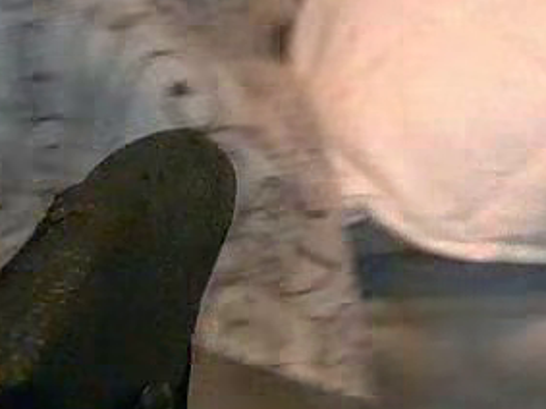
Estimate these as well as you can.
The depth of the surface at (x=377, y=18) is 46cm.
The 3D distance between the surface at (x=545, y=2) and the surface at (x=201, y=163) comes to 37cm.
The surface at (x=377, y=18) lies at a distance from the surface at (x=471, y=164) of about 13cm.
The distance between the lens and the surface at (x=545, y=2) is 41cm.
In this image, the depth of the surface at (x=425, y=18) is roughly 44cm.
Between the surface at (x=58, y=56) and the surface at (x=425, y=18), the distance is 25cm.
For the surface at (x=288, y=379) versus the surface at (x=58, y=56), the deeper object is the surface at (x=288, y=379).
